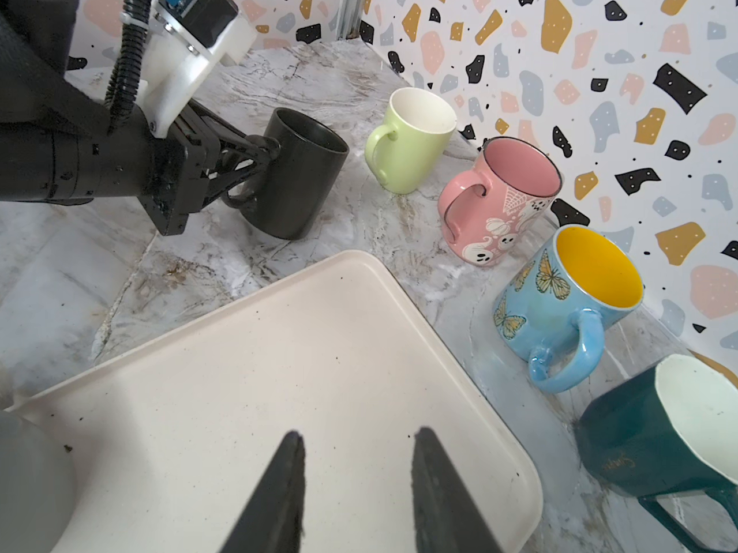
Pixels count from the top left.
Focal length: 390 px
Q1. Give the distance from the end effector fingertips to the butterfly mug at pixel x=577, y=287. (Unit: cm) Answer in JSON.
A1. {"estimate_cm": 28}

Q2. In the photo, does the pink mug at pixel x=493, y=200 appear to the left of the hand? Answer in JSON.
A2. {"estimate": false}

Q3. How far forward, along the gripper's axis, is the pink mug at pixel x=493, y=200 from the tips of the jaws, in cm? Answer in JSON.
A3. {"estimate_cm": 30}

